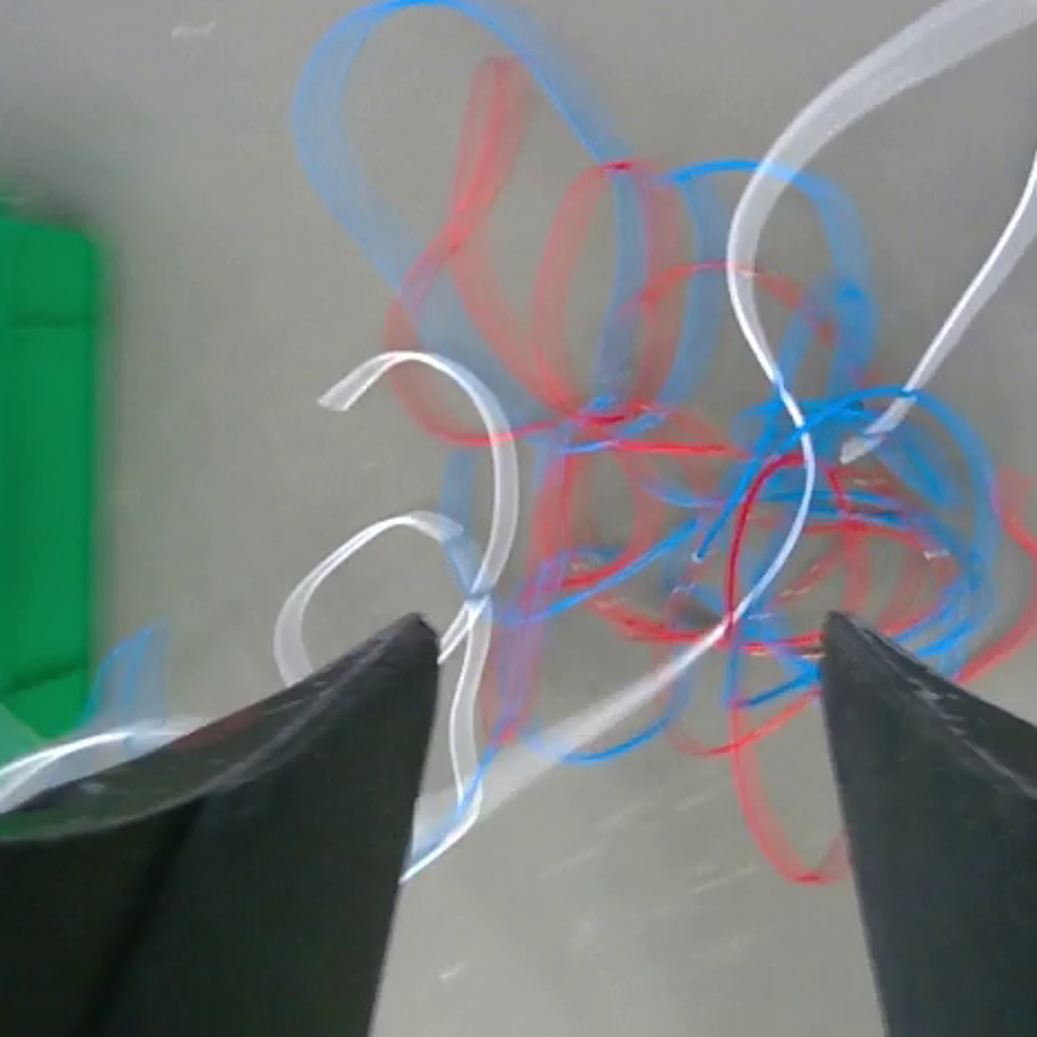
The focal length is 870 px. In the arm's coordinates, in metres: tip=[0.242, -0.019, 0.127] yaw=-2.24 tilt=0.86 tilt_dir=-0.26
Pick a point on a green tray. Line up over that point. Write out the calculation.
Green tray: pixel (21, 280)
Spot straight below the gripper: (804, 543)
Error right in the image ≈ -0.278 m
Error up in the image ≈ 0.085 m
Image right, in the arm's axes = (cos(yaw), sin(yaw)) = (cos(-2.24), sin(-2.24)) = (-0.620, -0.784)
Image up, in the arm's axes = (-sin(yaw), cos(yaw)) = (0.784, -0.620)
Move = error right * image right + error up * image up = -0.278 * (-0.620, -0.784) + 0.085 * (0.784, -0.620) = (0.239, 0.165) m
New position = tip + move = (0.242, -0.019) + (0.239, 0.165) = (0.481, 0.146) m
Distance to move = sqrt(0.239^2 + 0.165^2) = 0.290 m
Lined up to begin with (within 0.02 m)? 0.290 >= 0.02, so no
